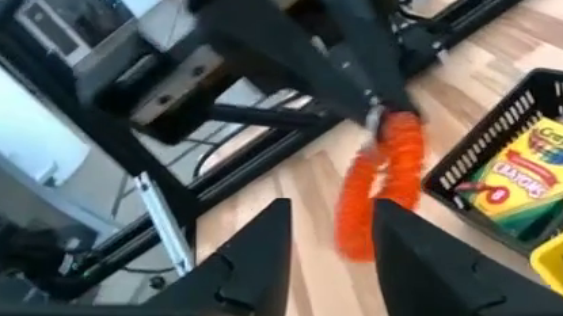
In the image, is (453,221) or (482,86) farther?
(482,86)

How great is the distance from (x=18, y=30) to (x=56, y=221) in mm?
1275

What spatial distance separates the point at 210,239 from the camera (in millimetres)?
605

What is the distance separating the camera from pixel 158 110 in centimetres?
19.7

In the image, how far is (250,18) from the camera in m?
0.156

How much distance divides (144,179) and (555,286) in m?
0.503

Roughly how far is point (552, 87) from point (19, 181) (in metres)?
1.631

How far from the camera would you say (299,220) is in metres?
0.521

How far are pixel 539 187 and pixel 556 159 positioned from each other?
0.028 meters

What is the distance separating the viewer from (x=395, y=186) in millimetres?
126

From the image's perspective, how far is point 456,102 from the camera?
501 mm

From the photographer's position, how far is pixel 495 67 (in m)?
0.504

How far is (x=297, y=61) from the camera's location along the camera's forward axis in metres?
0.153

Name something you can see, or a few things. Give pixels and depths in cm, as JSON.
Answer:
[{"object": "crayon box", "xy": [533, 174], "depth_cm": 32.9}, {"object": "black basket", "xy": [555, 152], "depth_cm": 33.0}]

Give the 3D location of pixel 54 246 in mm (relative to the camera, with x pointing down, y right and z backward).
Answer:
(136, -351, -697)

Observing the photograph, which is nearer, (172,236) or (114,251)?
(172,236)

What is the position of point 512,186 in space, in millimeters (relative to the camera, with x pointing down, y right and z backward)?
(22, 177, -334)

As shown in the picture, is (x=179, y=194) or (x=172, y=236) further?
(x=179, y=194)
